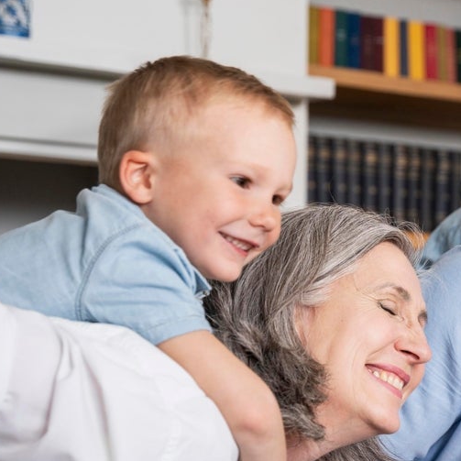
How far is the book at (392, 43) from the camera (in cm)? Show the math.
Edges: (391, 17), (391, 76)
Real span ≈ 20.4 cm
Span in pixels = 76 - 17 = 59 px
Focal length ≈ 1120 px
Distance = focal length * real span / span in pixels = 1120 * 20.4 / 59 = 387.3 cm
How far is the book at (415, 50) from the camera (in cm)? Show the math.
Edges: (415, 20), (416, 80)
Real span ≈ 20.6 cm
Span in pixels = sqrt((416 - 415)^2 + (80 - 20)^2) = 60 px
Distance = focal length * real span / span in pixels = 1120 * 20.6 / 60 = 384.5 cm
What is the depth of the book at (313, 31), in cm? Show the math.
Edges: (314, 5), (313, 63)
Real span ≈ 19.2 cm
Span in pixels = sqrt((314 - 313)^2 + (63 - 5)^2) = 58 px
Distance = focal length * real span / span in pixels = 1120 * 19.2 / 58 = 370.8 cm
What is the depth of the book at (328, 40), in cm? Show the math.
Edges: (326, 7), (326, 66)
Real span ≈ 19.5 cm
Span in pixels = 66 - 7 = 59 px
Distance = focal length * real span / span in pixels = 1120 * 19.5 / 59 = 370.2 cm
